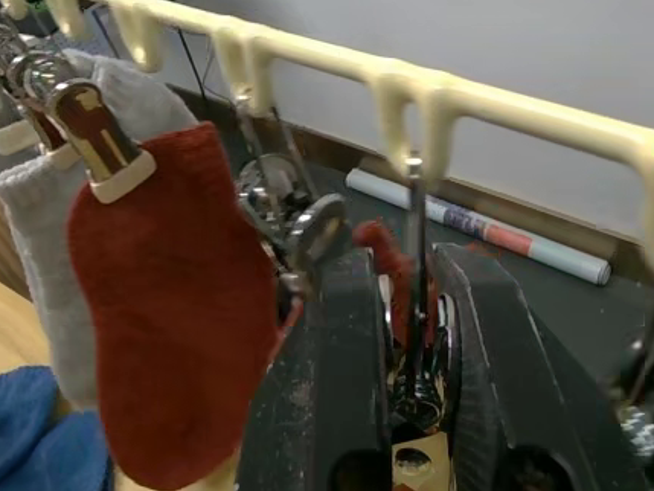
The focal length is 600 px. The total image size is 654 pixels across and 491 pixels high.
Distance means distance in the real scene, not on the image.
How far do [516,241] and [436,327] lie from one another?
1.207 m

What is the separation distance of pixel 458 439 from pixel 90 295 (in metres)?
0.164

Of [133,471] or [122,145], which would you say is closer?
[122,145]

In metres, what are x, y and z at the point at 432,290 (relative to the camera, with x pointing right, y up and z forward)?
(0.016, -0.007, 0.092)

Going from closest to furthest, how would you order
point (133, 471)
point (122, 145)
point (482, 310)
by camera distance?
point (482, 310) → point (122, 145) → point (133, 471)

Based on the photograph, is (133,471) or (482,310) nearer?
(482,310)

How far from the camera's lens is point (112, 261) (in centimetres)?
20.3

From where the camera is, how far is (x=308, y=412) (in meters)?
0.064

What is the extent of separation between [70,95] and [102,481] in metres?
0.235

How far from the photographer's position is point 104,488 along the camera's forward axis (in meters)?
0.326

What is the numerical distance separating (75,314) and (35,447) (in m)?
0.159

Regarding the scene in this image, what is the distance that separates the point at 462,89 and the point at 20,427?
36.0cm

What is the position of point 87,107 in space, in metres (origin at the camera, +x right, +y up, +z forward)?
(-0.069, 0.040, 0.172)

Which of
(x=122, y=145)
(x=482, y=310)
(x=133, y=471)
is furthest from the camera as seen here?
(x=133, y=471)

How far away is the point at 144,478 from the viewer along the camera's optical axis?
0.258 m

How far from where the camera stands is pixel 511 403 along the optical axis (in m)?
0.063

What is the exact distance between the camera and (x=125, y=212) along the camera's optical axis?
19.6cm

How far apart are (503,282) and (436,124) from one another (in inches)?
1.01

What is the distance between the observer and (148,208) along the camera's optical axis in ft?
0.653

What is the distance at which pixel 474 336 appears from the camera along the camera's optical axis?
0.240ft

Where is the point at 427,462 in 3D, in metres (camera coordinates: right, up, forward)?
(0.015, -0.033, 0.091)

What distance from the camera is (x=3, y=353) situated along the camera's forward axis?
422mm
